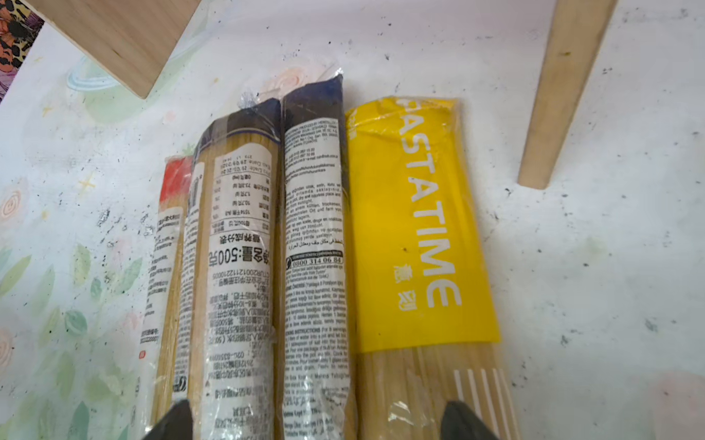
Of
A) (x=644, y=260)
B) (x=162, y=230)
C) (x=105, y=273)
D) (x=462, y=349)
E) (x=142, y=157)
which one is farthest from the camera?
(x=142, y=157)

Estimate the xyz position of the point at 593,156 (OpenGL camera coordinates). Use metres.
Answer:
(0.129, 0.032, -0.204)

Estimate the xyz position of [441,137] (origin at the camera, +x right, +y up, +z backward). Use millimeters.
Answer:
(51, 45, -209)

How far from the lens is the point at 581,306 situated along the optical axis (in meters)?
0.182

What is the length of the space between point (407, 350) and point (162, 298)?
0.528 ft

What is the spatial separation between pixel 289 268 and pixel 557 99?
0.457 feet

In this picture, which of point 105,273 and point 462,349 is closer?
point 462,349

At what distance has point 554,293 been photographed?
0.612ft

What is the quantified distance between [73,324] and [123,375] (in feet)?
0.273

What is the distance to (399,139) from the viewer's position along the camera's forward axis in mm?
212

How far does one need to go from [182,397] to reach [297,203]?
11.2 centimetres

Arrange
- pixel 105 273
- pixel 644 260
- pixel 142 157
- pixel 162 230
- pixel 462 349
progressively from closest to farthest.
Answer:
pixel 462 349
pixel 644 260
pixel 162 230
pixel 105 273
pixel 142 157

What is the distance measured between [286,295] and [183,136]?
0.724 feet

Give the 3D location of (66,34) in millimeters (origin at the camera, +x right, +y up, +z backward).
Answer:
(-256, 156, -285)

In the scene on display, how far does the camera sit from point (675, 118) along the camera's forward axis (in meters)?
0.198

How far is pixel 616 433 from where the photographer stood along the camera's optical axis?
0.532ft

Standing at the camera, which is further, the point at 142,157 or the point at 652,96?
the point at 142,157

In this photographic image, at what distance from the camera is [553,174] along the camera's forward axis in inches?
8.13

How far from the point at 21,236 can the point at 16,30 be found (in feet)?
1.432

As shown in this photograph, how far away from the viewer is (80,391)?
25.8cm

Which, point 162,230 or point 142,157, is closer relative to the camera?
point 162,230

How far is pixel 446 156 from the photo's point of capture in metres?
0.204

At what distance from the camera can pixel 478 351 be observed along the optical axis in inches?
6.27
